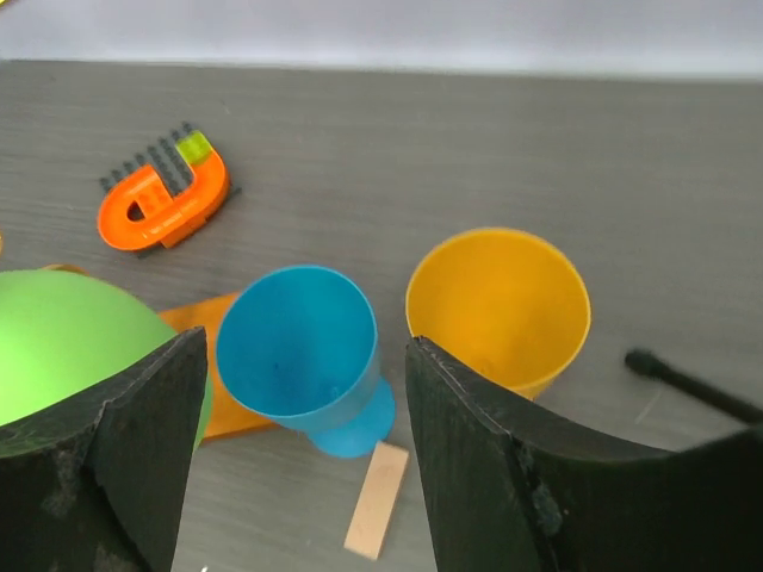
Question: How far forward of the tool tip is the wooden block at (378, 501), along the tool axis (m)?
Answer: 0.03

Question: Measured only along the gripper's pointing direction, how far away from the fingertips is the orange brush at (167, 197) (m)?
Answer: 0.32

Question: Does aligning the hand with the orange brush at (167, 197) involve moving right? (yes/no)
Answer: no

Question: Is the wooden block at (378, 501) positioned to the left or right of the gripper in this frame?
Answer: right

